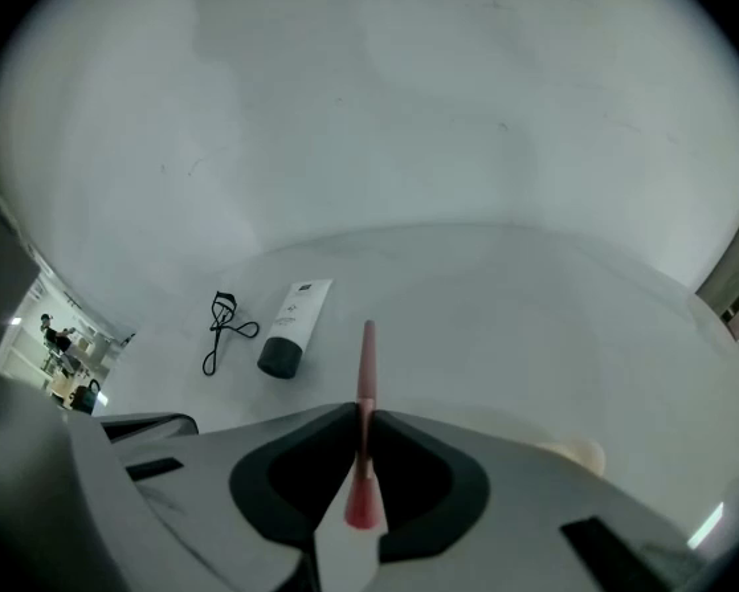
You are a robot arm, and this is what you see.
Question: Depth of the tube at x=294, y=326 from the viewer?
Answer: approximately 16.4 cm

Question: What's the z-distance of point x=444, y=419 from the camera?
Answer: approximately 11.6 cm

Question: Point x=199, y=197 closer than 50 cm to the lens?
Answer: yes

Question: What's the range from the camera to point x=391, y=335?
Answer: approximately 16.7 cm

